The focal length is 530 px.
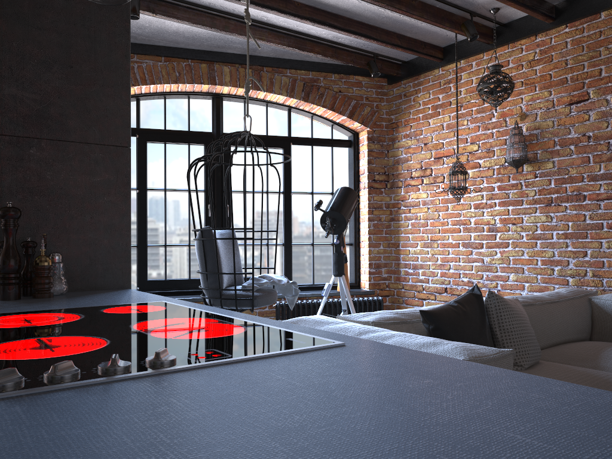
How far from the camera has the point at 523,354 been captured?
8.13 ft

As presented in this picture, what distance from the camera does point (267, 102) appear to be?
5.18m

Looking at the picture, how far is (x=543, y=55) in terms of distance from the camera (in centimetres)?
401

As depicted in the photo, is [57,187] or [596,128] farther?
[596,128]

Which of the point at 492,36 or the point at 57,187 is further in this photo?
the point at 492,36

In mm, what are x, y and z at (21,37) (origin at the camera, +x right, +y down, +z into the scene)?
(-906, -622, 1686)

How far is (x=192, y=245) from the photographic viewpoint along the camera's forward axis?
4983mm

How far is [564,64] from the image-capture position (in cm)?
387

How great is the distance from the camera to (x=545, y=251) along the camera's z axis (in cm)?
399

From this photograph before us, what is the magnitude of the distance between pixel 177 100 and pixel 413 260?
131 feet

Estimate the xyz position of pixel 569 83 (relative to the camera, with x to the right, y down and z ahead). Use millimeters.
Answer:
(1913, -1082, 3851)

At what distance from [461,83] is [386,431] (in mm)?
4611

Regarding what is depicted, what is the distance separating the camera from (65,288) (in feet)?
5.40

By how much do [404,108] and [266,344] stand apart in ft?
15.4

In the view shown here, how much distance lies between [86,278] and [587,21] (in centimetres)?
374

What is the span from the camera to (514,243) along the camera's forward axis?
4.20 metres

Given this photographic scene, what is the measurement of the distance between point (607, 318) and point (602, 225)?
28.3 inches

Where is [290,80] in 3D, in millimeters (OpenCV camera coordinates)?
(-144, -1438, 5015)

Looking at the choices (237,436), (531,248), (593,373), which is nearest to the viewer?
(237,436)

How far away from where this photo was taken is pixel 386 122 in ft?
17.5

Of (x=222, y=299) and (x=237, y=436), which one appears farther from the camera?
(x=222, y=299)

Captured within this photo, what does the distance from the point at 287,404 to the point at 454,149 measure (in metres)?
4.47

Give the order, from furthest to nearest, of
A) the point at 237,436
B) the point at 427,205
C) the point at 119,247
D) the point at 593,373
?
the point at 427,205
the point at 593,373
the point at 119,247
the point at 237,436
